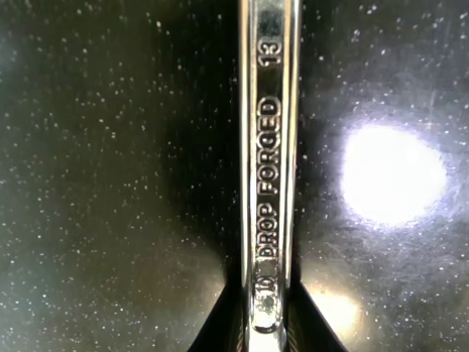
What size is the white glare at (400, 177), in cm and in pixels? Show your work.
Physical size ≈ 2.6 cm
Opposite edges: (343, 169), (445, 184)
Size in the image = sqrt((445 - 343)^2 + (184 - 169)^2) = 103 px
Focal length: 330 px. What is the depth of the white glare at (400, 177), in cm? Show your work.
Depth = focal length * physical size / size in the image = 330 * 2.6 / 103 = 8.3 cm
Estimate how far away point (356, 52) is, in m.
0.071
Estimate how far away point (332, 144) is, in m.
0.077
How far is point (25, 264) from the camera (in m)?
0.089
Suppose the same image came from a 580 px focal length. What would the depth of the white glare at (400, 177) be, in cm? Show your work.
Depth = focal length * physical size / size in the image = 580 * 2.6 / 103 = 14.6 cm
